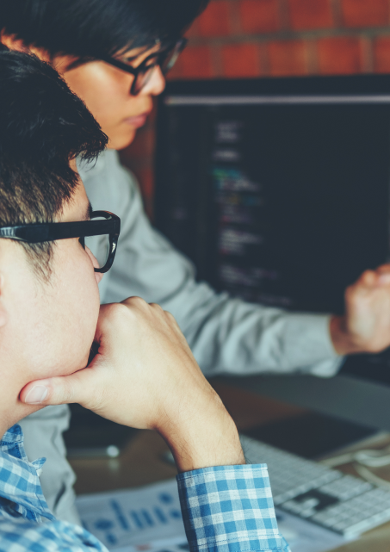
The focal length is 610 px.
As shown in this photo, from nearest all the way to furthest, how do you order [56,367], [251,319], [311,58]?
1. [56,367]
2. [251,319]
3. [311,58]

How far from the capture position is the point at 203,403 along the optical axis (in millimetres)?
663

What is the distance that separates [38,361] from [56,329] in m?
0.03

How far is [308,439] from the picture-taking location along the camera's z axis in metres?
1.17

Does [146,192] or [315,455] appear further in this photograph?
[146,192]

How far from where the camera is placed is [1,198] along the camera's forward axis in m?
0.50

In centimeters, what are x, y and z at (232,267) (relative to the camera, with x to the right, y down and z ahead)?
(7, -2, 119)

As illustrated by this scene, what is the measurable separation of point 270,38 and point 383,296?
785mm

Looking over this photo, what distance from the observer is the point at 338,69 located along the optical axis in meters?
1.35

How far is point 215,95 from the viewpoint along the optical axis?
1141 mm

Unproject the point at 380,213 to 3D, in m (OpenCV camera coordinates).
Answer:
(0.29, -0.10, 0.97)

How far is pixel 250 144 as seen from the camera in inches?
44.4

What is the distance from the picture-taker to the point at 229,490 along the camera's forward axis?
63 cm

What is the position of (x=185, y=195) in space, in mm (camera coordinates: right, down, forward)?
(-19, -162, 1235)

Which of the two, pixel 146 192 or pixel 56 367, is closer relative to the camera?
pixel 56 367

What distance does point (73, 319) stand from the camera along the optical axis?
568mm

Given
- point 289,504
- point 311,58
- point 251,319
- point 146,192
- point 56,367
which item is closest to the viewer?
point 56,367

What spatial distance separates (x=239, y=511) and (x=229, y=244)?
64 cm

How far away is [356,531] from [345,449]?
29 cm

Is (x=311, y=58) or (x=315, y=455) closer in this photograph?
(x=315, y=455)

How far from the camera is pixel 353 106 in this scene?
972 mm

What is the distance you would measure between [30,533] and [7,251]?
0.22 meters

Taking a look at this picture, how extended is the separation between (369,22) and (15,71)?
0.97 m
